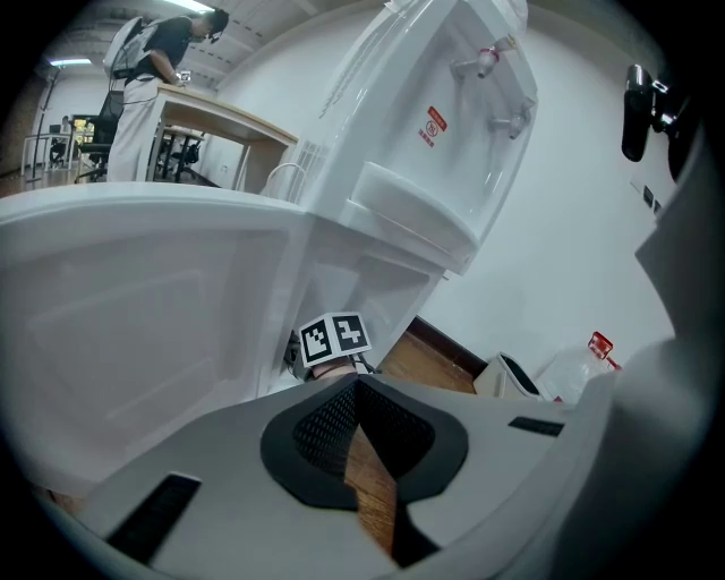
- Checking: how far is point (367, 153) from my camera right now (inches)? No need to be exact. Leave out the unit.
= 4
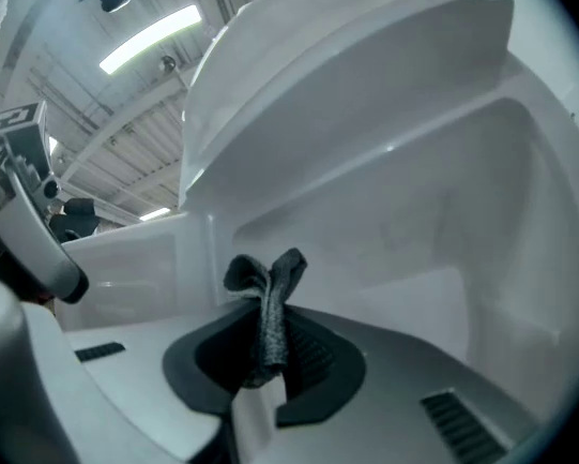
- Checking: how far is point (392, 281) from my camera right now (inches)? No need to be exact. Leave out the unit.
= 8
